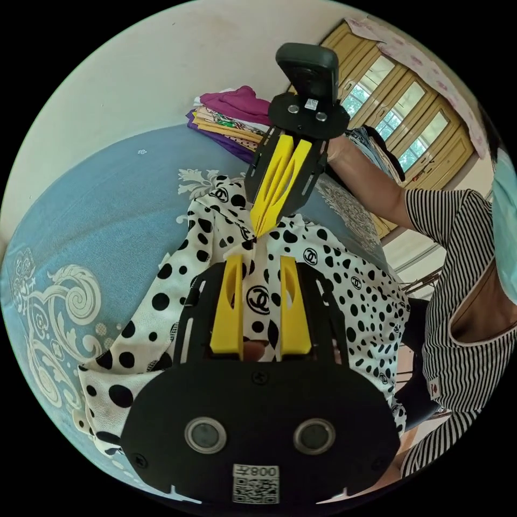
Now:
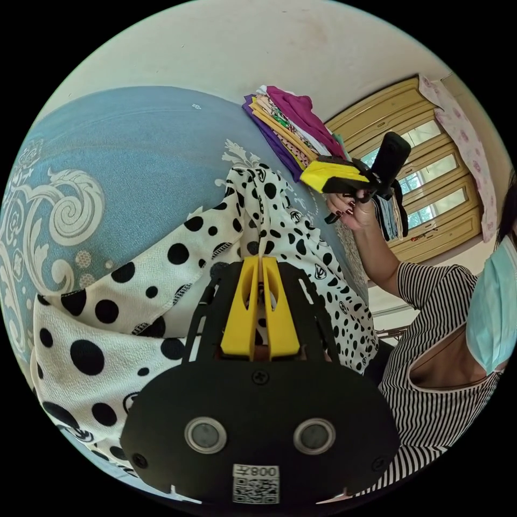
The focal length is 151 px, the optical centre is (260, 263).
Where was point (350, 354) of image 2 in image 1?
[378, 328]
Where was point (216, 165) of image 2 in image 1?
[174, 203]
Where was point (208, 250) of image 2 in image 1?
[185, 287]
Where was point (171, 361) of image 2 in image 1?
hidden
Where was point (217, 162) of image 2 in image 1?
[175, 199]
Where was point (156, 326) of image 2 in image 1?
[164, 360]
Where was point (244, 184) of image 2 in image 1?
[206, 208]
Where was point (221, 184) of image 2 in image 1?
[183, 220]
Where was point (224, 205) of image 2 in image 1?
[186, 242]
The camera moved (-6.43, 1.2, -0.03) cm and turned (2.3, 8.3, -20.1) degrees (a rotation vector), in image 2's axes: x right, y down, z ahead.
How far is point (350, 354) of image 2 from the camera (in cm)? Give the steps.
In image 1: (378, 328)
Lens distortion: too large to triangulate
Depth by eye ≈ 30.5 cm
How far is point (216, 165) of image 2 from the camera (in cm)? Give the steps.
In image 1: (174, 203)
Lens distortion: too large to triangulate
Depth by eye ≈ 20.5 cm
